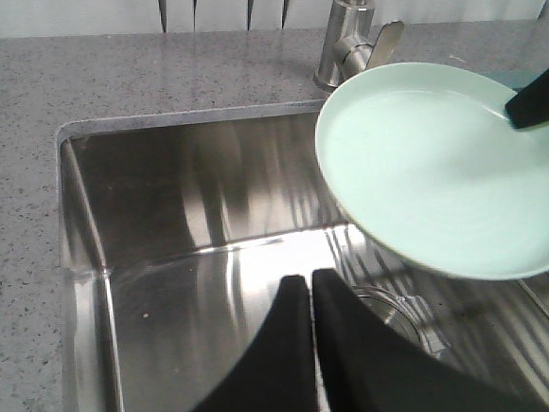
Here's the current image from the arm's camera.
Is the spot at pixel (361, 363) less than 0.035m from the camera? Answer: no
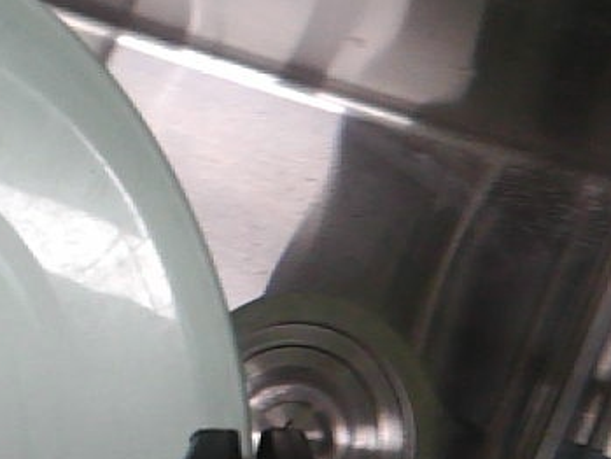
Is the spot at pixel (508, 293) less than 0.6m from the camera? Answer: yes
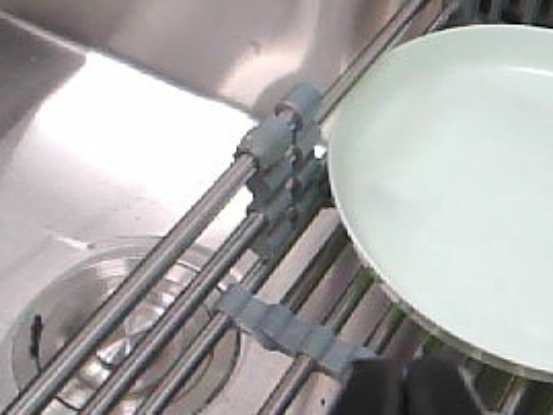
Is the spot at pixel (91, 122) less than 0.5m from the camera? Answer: no
